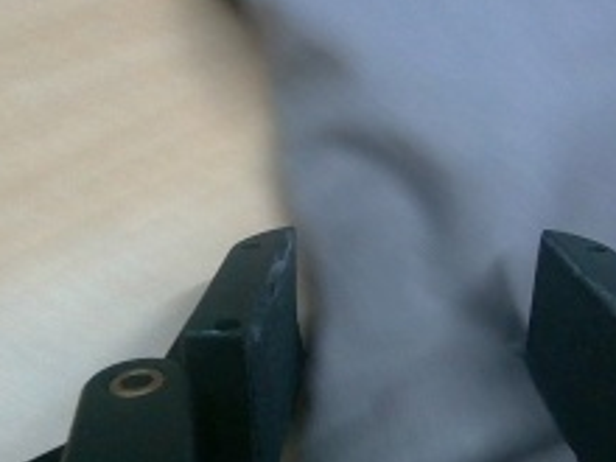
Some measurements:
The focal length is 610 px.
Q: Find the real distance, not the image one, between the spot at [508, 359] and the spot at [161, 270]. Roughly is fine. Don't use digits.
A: seven centimetres
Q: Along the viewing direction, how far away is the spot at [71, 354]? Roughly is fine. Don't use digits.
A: eleven centimetres
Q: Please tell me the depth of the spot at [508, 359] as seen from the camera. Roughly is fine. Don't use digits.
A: ten centimetres
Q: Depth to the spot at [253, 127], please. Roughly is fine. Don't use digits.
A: thirteen centimetres
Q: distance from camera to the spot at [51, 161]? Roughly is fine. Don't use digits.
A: thirteen centimetres
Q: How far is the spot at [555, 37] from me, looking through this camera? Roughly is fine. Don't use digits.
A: fifteen centimetres
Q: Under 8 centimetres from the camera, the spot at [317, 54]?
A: no
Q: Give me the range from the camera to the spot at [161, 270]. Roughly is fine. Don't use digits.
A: twelve centimetres
